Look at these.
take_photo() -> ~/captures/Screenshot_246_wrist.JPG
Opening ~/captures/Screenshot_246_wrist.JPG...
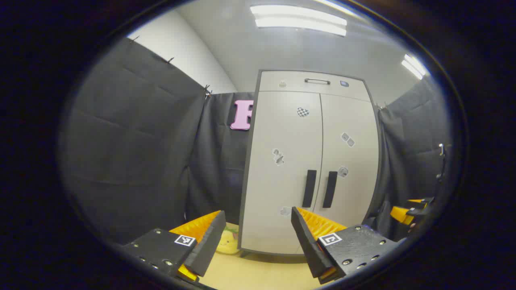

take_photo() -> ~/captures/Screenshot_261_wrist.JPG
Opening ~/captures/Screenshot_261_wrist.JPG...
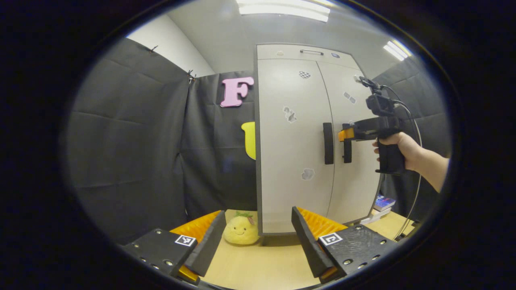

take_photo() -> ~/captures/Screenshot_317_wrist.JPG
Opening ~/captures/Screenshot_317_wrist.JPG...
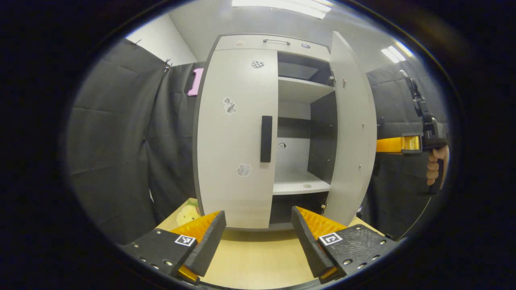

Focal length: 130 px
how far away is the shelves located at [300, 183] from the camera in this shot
around 51.9 centimeters
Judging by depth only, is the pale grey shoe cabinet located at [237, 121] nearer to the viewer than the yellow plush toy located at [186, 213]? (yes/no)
yes
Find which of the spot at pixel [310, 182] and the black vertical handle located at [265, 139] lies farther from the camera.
the spot at pixel [310, 182]
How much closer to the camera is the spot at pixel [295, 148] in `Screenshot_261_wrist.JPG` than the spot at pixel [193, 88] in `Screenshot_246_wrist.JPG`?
60.6 centimeters
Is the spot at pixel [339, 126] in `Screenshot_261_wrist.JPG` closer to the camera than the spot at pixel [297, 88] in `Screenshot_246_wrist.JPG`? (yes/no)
yes
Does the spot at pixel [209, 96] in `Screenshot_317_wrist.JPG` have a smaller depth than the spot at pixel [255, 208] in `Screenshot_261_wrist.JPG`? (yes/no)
yes
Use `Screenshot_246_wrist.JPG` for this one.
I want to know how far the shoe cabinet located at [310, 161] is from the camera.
around 41.4 centimeters
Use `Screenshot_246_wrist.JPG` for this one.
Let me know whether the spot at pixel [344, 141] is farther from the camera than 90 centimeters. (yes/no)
no
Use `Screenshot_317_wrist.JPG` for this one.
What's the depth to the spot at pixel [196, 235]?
around 7.7 centimeters
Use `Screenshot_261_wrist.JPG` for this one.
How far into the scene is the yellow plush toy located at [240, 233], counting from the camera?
around 44.5 centimeters
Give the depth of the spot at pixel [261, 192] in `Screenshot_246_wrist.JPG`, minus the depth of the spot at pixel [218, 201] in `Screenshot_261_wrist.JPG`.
-50.5 centimeters
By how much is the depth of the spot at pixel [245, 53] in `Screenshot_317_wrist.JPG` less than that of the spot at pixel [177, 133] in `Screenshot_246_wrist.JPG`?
51.3 centimeters
